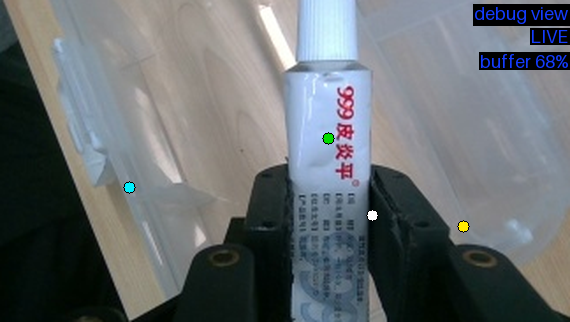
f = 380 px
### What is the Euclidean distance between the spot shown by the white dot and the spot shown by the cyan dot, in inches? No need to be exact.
5 inches

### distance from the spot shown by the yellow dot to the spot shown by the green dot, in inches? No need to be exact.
9 inches

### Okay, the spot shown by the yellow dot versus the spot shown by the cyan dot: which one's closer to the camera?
the spot shown by the cyan dot

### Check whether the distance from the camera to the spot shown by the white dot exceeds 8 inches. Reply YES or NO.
NO

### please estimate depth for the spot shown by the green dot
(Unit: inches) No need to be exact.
4 inches

